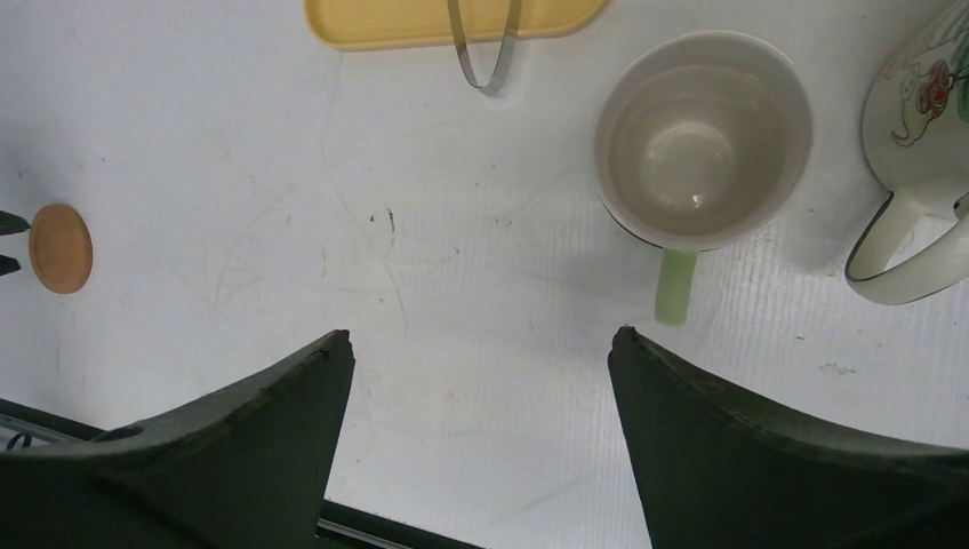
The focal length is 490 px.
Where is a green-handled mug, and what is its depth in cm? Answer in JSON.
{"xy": [704, 132], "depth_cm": 28.1}
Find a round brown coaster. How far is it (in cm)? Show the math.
Pixel: (62, 254)
Edges: (60, 204), (60, 293)
Size in pixels = 293 - 204 = 89 px
Physical size ≈ 9.1 cm
Depth = focal length × physical size / size in pixels = 490 × 9.1 / 89 = 50.1 cm
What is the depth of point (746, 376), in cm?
28.6
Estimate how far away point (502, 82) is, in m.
0.32
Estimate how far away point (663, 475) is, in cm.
10.6
